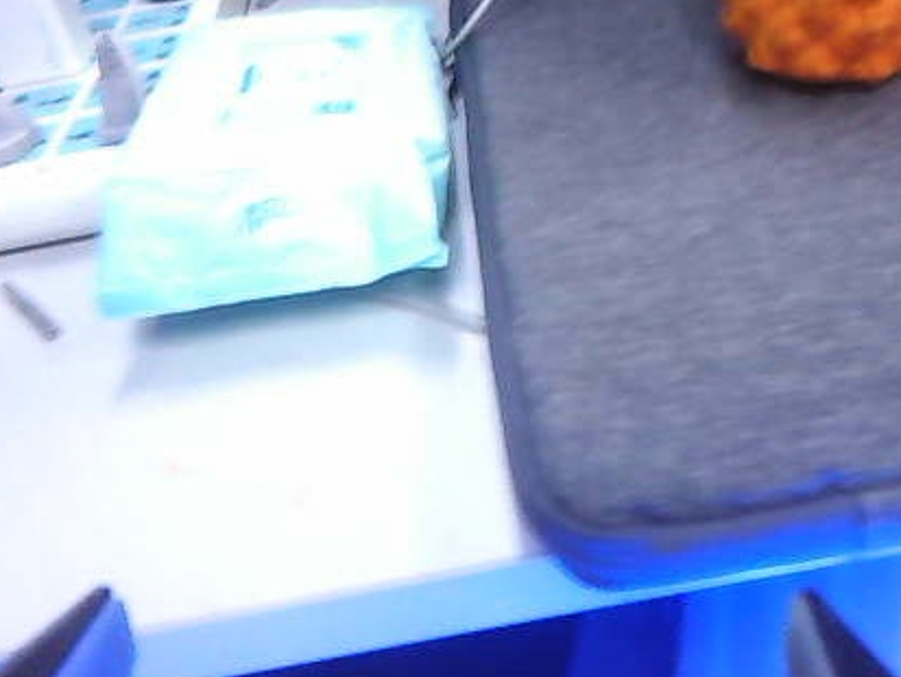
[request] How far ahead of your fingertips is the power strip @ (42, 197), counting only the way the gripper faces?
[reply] approx. 290 mm
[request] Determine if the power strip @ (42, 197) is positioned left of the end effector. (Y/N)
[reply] Y
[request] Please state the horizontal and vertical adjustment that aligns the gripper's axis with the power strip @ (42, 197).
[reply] left: 200 mm and down: 115 mm
